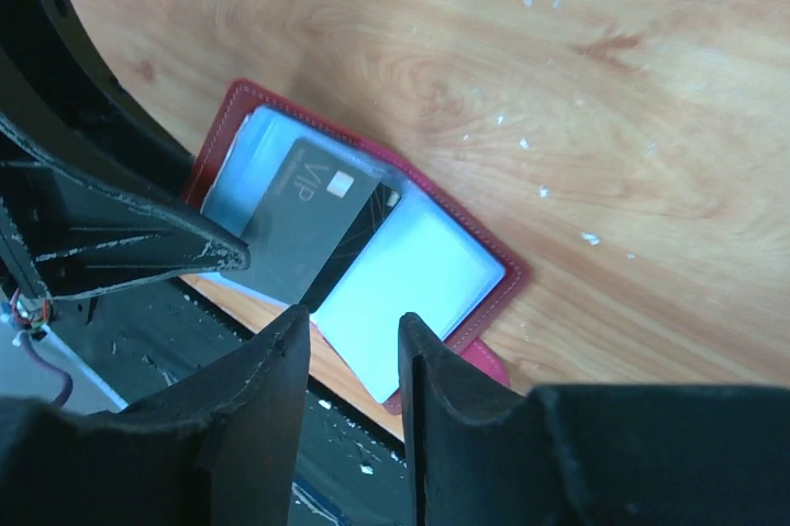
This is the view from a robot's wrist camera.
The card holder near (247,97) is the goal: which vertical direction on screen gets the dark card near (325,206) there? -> up
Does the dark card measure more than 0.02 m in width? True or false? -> true
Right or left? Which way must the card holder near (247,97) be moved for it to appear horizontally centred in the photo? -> right
